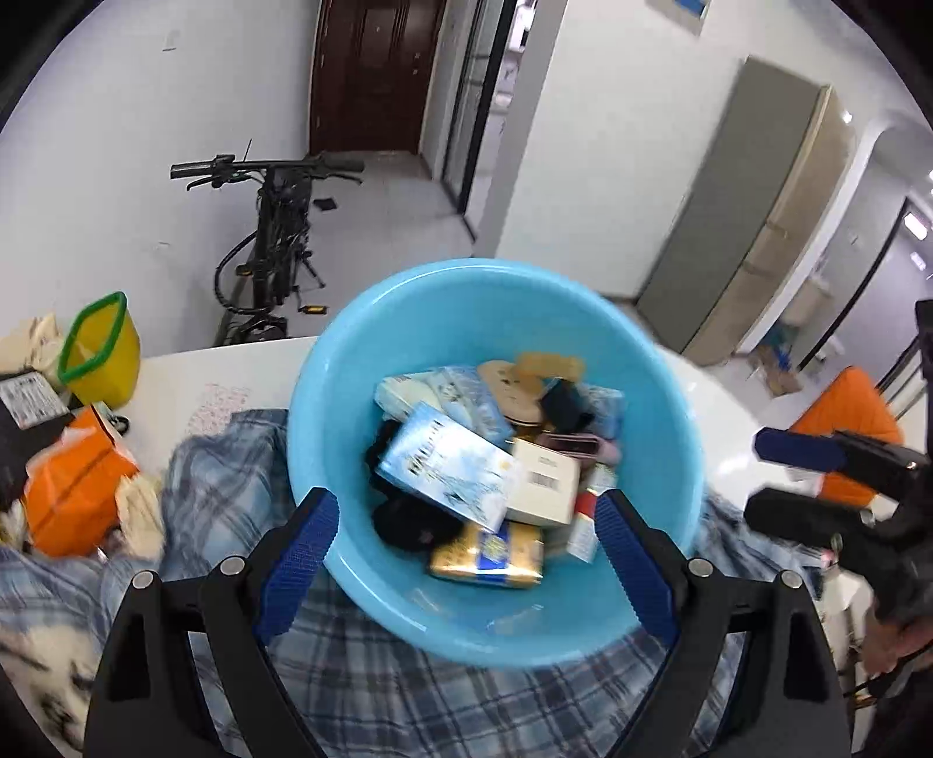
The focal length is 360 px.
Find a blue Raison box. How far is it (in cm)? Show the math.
Pixel: (435, 459)
Edges: (396, 435), (507, 502)
Size in the image = √((507 − 396)² + (502 − 435)²) = 130 px
True size ≈ 8.9 cm
Depth = focal length × true size / size in the image = 360 × 8.9 / 130 = 24.6 cm
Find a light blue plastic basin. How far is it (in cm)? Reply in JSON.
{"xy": [474, 311], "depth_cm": 31.1}
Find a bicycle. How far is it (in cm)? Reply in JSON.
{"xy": [286, 217], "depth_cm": 107.9}
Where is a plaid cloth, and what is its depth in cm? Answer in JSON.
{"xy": [367, 693], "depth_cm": 19.1}
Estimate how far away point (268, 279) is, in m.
0.804
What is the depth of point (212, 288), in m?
1.172
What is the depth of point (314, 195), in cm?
231.9
